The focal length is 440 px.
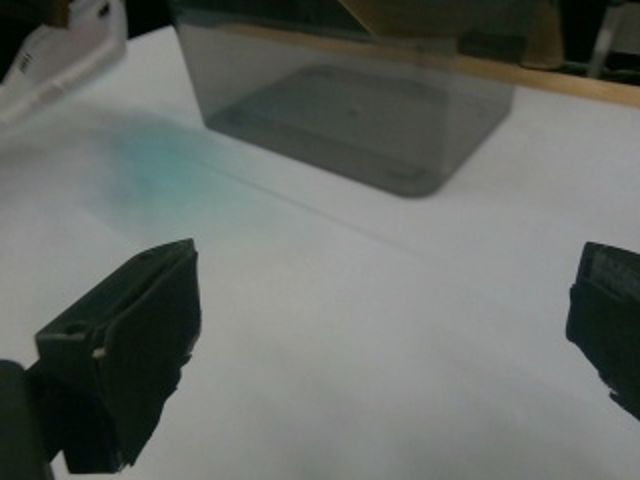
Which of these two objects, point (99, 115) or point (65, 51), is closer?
point (65, 51)

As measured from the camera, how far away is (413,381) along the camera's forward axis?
7.30 inches

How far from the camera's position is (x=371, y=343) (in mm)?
202

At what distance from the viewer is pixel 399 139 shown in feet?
0.830

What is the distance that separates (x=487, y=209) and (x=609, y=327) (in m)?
0.197

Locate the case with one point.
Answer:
[57,61]

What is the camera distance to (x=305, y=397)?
0.186 metres

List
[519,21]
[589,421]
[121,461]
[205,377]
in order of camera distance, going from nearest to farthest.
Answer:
[121,461] < [589,421] < [205,377] < [519,21]

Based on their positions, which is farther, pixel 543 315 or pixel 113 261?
pixel 113 261

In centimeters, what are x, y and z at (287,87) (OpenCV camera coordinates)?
(-2.1, -10.0, 28.6)

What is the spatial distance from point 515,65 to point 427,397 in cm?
25.6

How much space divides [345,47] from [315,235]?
0.107 m

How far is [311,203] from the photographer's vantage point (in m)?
0.286

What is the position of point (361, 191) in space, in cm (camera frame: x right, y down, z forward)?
(2.8, -3.3, 29.1)

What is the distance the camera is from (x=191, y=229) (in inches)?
10.98

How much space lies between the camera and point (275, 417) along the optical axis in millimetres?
180

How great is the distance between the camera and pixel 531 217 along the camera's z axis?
25.5 cm

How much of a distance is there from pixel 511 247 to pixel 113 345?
22.2cm
